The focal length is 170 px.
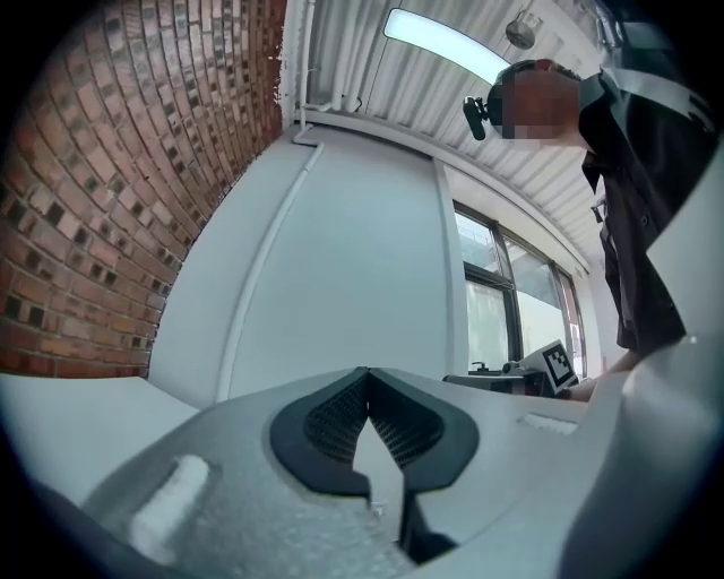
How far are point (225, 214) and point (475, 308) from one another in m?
1.79

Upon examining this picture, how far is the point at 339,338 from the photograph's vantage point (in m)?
0.63

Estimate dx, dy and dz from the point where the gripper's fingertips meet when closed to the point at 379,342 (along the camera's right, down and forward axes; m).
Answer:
(0.057, 0.175, 0.547)

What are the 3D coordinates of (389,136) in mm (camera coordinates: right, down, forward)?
(225, -1263, 1171)

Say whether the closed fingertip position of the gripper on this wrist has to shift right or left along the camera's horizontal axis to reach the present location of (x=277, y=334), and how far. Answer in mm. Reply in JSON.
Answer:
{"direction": "left", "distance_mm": 323}

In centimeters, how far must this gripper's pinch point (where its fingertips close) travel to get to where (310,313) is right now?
56.8

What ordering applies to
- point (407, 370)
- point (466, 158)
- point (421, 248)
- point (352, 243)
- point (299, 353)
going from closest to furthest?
point (299, 353) < point (407, 370) < point (352, 243) < point (421, 248) < point (466, 158)

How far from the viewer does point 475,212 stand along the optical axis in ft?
5.34

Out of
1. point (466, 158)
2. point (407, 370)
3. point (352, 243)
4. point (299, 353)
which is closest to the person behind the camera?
point (299, 353)

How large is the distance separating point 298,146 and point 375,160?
0.57m

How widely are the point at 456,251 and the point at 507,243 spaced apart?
60.30 inches

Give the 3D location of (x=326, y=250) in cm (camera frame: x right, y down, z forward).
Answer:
(-16.5, -15.4, 74.6)

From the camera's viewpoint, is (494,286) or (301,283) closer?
(301,283)

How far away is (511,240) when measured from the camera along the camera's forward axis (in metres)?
1.74

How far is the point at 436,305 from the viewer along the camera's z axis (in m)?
0.78

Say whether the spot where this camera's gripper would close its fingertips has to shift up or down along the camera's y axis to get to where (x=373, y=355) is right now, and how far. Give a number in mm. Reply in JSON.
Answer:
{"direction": "down", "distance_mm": 222}

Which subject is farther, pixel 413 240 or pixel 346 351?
pixel 413 240

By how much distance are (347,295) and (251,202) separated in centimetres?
69.6

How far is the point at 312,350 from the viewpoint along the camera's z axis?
59.0 centimetres

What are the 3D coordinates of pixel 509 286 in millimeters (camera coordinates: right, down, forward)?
(1375, 17, 1318)

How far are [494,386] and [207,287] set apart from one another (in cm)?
89.8

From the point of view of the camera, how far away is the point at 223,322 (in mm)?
536

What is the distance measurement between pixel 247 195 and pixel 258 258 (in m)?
0.44

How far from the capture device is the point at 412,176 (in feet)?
3.68

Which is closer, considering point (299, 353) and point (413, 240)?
point (299, 353)

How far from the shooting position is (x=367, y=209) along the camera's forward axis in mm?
889

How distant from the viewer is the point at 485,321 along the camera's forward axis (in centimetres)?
123.0
